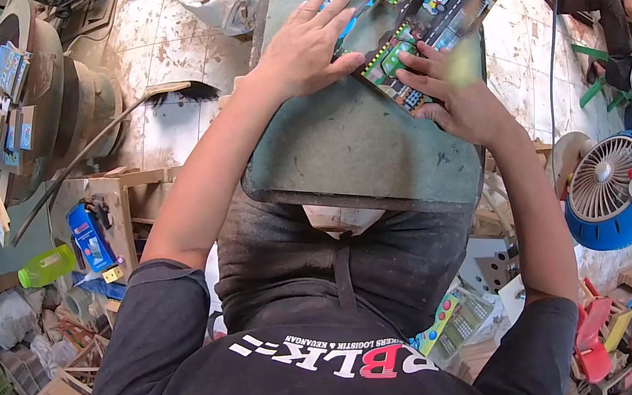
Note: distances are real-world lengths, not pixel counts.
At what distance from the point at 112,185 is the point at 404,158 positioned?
0.692 meters

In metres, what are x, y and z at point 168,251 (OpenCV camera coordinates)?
(-0.167, 0.062, 0.280)

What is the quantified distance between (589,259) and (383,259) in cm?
167.0

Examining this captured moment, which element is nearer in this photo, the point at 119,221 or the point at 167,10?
the point at 119,221

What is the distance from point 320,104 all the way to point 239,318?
0.384m

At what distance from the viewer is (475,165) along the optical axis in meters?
0.370

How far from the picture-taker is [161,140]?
3.483 feet

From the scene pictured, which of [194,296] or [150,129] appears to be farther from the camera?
[150,129]

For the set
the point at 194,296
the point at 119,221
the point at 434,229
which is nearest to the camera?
the point at 194,296

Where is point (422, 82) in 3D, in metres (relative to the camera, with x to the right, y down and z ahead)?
(0.134, -0.145, 0.312)

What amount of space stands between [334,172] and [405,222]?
182mm

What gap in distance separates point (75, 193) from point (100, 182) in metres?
0.136

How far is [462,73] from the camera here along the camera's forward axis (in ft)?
0.948

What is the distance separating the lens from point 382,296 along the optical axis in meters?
0.448

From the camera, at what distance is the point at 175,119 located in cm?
104.6

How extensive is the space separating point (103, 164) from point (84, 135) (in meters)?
0.350

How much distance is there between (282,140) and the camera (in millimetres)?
376

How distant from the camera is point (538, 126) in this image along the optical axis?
975 mm

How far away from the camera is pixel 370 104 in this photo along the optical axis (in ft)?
1.201

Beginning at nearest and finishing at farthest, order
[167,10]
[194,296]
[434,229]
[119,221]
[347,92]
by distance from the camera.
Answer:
[194,296], [347,92], [434,229], [119,221], [167,10]

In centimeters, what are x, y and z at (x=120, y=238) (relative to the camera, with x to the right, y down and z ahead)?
(-53.0, 11.5, 61.5)

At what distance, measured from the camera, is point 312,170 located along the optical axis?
381mm

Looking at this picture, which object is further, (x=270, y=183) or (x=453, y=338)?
(x=453, y=338)
